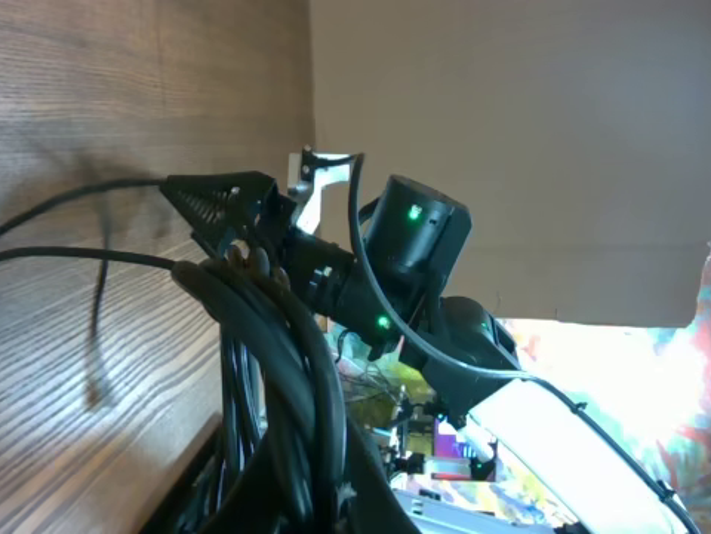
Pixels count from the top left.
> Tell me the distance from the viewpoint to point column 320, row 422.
Somewhere near 3.0 inches.
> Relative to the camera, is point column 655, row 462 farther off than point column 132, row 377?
yes
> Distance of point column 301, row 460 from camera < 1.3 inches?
no
